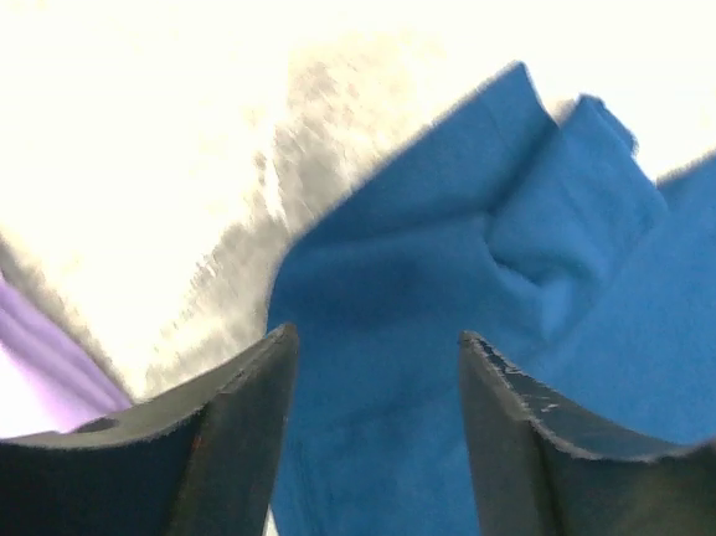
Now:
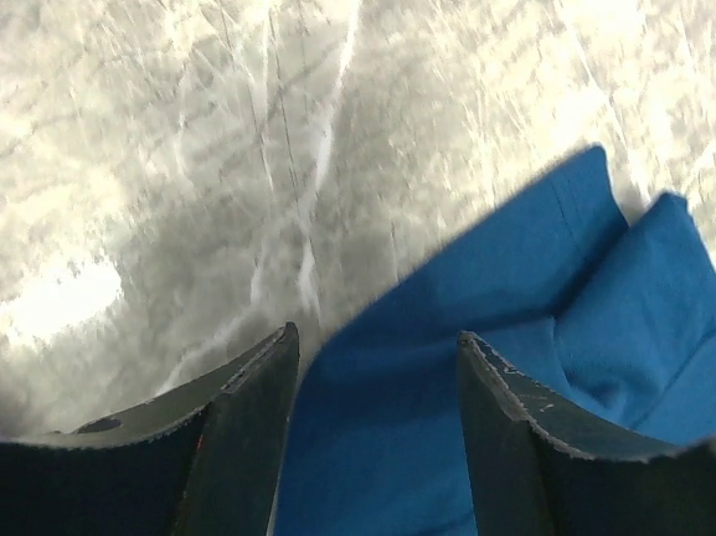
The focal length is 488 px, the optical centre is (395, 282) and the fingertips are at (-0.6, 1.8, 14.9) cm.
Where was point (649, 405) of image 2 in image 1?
[592, 289]
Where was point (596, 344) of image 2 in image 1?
[533, 236]
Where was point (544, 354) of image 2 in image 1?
[483, 245]
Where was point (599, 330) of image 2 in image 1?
[535, 224]
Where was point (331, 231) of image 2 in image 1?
[290, 153]
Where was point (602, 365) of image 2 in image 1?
[540, 254]
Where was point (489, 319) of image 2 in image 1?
[435, 219]
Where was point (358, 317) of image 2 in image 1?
[319, 222]
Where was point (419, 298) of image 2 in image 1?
[371, 204]
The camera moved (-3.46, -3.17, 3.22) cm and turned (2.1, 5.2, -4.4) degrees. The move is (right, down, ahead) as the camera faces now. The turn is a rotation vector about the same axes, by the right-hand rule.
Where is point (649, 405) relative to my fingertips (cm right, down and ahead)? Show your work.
In image 1: (592, 289)
Lens distortion: small
Corrected for the turn = (592, 289) rotated by (-2.1, -5.2, 4.4) degrees = (541, 319)
Parallax in x = 541 - 649 = -108 px
Pixels from centre = 541 - 395 = 146 px
Depth = (focal length × move right - pixels from centre × move ahead) / parallax = (488 × (-3.46) - 146 × 3.22) / (-108) = (-1688.48 - 470.12) / (-108) = -2158.6 / (-108) = 20.0 cm
Right of the camera ≈ 10.6 cm
Down from the camera ≈ 5.1 cm
From the fingertips = (right, down, depth) - fingertips = (10.6, 5.1, 20.0) - (-0.6, 1.8, 14.9) = (11.2, 3.3, 5.1) cm
Between the fingers? no
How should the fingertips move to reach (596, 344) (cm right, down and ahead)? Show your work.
In image 1: (533, 236)
Lens distortion: small
Corrected for the turn = (533, 236) rotated by (-2.1, -5.2, 4.4) degrees = (488, 264)
Parallax in x = 488 - 596 = -108 px
Pixels from centre = 488 - 395 = 93 px
Depth = (focal length × move right - pixels from centre × move ahead) / parallax = (488 × (-3.46) - 93 × 3.22) / (-108) = (-1688.48 - 299.46) / (-108) = -1987.94 / (-108) = 18.4 cm
Right of the camera = (x - centre x) × depth / focal length = (596 - 395) × 18.4 / 488 = 7.6 cm
Down from the camera = (y - centre y) × depth / focal length = (344 - 282) × 18.4 / 488 = 2.3 cm
From the fingertips = (right, down, depth) - fingertips = (7.6, 2.3, 18.4) - (-0.6, 1.8, 14.9) = (8.2, 0.5, 3.5) cm
Between the fingers? no
